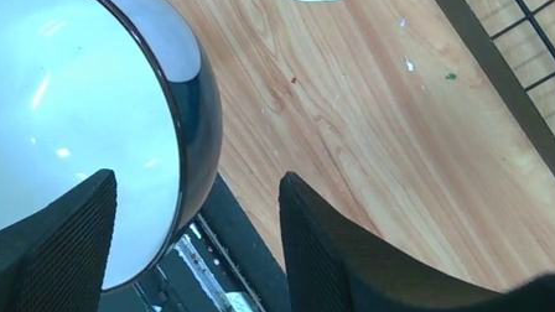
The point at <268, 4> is 0.0 in above the table.
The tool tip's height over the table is 7.7 in.
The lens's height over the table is 13.2 in.
